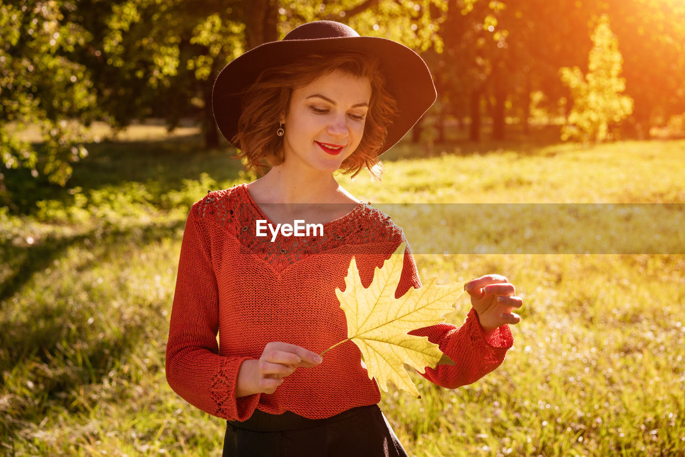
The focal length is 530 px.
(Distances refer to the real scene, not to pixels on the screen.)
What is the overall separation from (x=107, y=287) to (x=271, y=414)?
402 cm

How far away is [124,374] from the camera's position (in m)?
3.81

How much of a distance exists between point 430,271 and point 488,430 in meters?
2.92

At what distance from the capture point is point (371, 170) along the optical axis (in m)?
2.05

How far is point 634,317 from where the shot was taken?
495cm

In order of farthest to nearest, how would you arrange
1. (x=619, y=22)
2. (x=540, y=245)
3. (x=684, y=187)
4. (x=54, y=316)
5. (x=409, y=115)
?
(x=619, y=22)
(x=684, y=187)
(x=540, y=245)
(x=54, y=316)
(x=409, y=115)

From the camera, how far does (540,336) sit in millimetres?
4355

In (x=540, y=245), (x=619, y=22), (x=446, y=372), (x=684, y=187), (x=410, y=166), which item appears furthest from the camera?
(x=619, y=22)

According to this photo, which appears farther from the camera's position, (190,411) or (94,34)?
(94,34)

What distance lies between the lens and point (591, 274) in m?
6.13

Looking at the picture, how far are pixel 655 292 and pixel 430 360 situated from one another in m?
5.14

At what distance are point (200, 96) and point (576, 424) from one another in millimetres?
25186

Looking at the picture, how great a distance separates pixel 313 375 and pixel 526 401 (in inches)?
84.5

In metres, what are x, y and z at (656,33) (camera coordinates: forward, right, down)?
(22.52, 13.23, -8.22)

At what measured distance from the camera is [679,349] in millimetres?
4125

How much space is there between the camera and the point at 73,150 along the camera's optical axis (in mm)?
7961

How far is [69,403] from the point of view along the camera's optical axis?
353cm

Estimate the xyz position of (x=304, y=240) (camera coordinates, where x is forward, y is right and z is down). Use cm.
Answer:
(168, -12, 4)

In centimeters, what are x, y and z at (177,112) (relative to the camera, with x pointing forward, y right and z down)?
(2153, -665, -469)

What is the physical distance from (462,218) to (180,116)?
1669 cm

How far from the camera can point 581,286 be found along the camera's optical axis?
5637 mm

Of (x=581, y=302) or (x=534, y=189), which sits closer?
(x=581, y=302)

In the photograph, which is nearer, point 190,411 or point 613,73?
point 190,411
